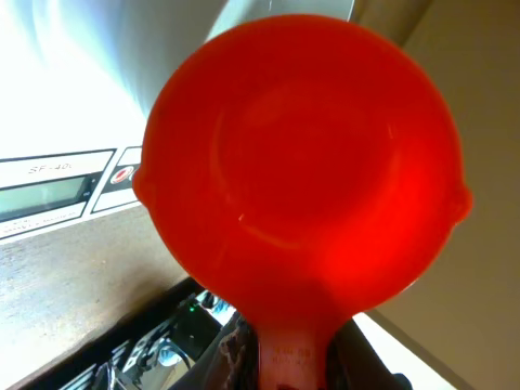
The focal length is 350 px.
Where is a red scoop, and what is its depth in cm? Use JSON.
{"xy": [302, 193], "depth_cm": 8.9}
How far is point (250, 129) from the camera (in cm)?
8.5
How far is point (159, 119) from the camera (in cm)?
7.4
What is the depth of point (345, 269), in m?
0.087
